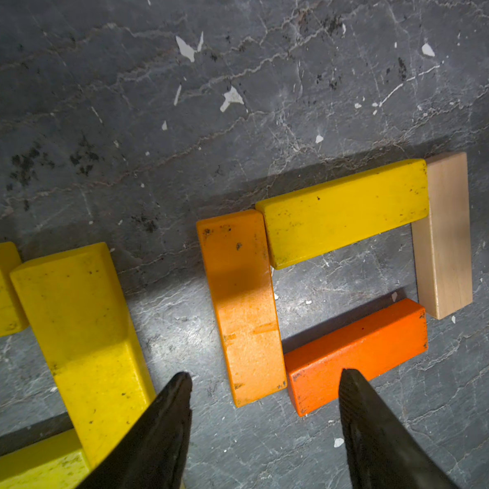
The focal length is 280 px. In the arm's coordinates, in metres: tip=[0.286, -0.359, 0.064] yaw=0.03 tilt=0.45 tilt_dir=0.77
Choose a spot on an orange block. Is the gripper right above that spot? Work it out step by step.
Orange block: pixel (372, 345)
Spot straight below the gripper: (241, 339)
Error right in the picture ≈ 0.075 m
Error up in the picture ≈ -0.016 m
Picture right, in the arm's axes = (cos(yaw), sin(yaw)) = (cos(0.03), sin(0.03)) = (1.000, 0.030)
Picture up, in the arm's axes = (-sin(yaw), cos(yaw)) = (-0.030, 1.000)
Move = error right × picture right + error up × picture up = 0.075 × (1.000, 0.030) + (-0.016) × (-0.030, 1.000) = (0.075, -0.014) m
Goal = tip + move = (0.286, -0.359) + (0.075, -0.014) = (0.361, -0.373) m
Length of the move = √(0.075² + (-0.014)²) = 0.076 m
Lined up (within 0.02 m)? 0.076 ≥ 0.02, so no
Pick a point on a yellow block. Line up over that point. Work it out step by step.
Yellow block: pixel (326, 216)
Spot straight below the gripper: (241, 339)
Error right in the picture ≈ 0.042 m
Error up in the picture ≈ 0.053 m
Picture right, in the arm's axes = (cos(yaw), sin(yaw)) = (cos(0.03), sin(0.03)) = (1.000, 0.030)
Picture up, in the arm's axes = (-sin(yaw), cos(yaw)) = (-0.030, 1.000)
Move = error right × picture right + error up × picture up = 0.042 × (1.000, 0.030) + 0.053 × (-0.030, 1.000) = (0.040, 0.054) m
Goal = tip + move = (0.286, -0.359) + (0.040, 0.054) = (0.326, -0.305) m
Length of the move = √(0.040² + 0.054²) = 0.067 m
Lined up already (within 0.02 m)? 0.067 ≥ 0.02, so no
